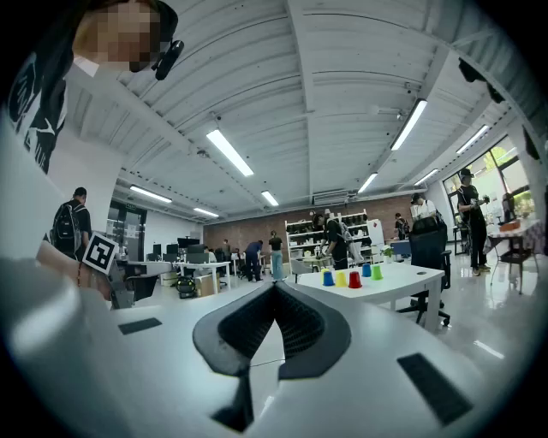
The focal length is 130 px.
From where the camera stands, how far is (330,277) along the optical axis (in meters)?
0.679

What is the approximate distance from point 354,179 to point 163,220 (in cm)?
739.9

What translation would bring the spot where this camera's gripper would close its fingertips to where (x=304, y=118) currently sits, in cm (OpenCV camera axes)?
(48.1, -166.6, 163.2)

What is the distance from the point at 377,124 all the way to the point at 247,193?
378.9 cm

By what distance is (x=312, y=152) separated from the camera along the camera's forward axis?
7.641 ft

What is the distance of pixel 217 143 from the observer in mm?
1584

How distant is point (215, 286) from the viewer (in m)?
2.486

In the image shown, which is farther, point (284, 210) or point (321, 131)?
point (284, 210)

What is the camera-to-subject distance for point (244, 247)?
534.4 cm

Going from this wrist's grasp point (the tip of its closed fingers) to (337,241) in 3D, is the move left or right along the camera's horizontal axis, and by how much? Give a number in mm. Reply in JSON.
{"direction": "right", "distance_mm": 1174}

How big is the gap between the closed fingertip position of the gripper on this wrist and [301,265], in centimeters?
220.3

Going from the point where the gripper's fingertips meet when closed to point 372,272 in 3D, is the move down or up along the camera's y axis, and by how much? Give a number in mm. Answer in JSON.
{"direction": "down", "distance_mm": 289}

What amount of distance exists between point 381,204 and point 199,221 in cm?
768.9

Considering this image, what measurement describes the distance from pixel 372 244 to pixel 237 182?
483.0 centimetres

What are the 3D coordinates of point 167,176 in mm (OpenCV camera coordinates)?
(-2710, -1077, 2637)

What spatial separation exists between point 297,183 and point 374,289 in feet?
12.260

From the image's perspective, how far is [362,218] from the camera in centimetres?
412.2

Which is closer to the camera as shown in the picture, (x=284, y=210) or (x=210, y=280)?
(x=210, y=280)

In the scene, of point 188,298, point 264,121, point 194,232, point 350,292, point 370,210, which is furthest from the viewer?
point 194,232

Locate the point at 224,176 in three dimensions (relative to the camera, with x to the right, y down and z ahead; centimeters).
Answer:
(-123.9, -105.7, 301.3)

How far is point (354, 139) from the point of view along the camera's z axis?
2132mm

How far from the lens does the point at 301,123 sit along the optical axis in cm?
184.0

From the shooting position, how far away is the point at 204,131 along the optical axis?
1733 millimetres

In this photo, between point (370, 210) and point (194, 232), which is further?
point (194, 232)

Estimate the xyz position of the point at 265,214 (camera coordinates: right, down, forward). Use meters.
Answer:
(-0.372, -0.205, 5.412)

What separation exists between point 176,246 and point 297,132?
13.362ft

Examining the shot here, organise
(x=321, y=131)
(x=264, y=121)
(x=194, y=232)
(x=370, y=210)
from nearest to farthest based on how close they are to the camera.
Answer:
(x=264, y=121)
(x=321, y=131)
(x=370, y=210)
(x=194, y=232)
